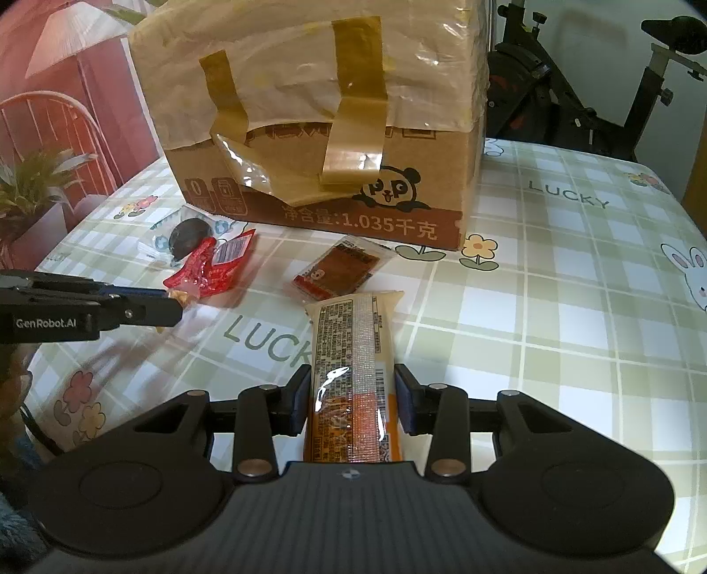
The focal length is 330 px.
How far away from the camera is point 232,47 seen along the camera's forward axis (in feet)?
0.548

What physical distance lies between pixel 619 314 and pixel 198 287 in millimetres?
311

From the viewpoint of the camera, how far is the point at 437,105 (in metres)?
0.157

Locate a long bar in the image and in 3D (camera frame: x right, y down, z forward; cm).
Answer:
[349,375], at (0.0, 3.3, 12.6)

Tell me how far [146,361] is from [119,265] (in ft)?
0.549

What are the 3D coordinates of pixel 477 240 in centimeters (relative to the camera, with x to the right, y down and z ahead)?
(9.7, -3.9, 23.7)

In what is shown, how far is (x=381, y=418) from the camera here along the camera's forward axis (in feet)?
0.365

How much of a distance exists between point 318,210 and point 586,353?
8.53 inches

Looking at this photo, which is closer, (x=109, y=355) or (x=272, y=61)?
(x=272, y=61)

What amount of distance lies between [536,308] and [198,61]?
0.294 m

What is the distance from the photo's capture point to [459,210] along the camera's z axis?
0.664 ft

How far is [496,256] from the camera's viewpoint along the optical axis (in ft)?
0.730

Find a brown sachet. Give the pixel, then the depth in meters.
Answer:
[340, 270], 0.234 meters

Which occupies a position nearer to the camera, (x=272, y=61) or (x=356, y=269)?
(x=272, y=61)

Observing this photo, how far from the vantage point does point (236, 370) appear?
0.620 feet

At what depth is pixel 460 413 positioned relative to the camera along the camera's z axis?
0.250ft

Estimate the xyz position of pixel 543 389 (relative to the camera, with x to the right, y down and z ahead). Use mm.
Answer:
(102, 52, 147)

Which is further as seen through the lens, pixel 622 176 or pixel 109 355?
pixel 622 176

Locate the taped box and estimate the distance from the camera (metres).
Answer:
[318,133], 0.200 metres

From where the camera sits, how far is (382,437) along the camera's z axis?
10.6 cm
